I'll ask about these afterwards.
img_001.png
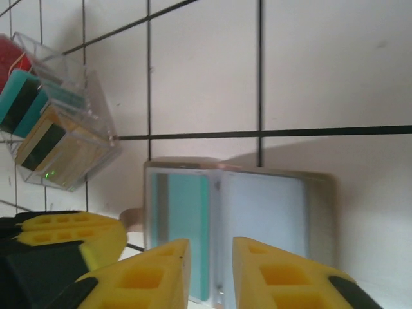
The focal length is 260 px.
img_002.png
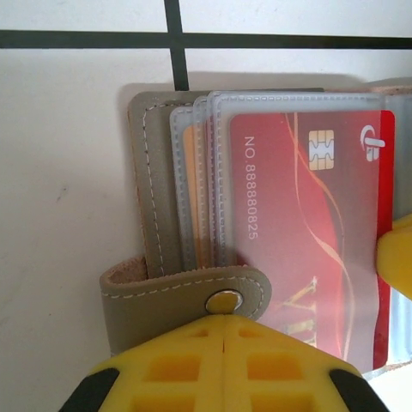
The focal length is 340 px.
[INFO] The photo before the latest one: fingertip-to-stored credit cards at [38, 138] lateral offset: 6.1 inches left.
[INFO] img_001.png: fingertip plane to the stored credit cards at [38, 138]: 5.7 inches.
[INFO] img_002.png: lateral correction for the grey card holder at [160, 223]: Left.
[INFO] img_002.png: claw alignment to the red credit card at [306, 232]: 0.9 inches right and 1.0 inches up.
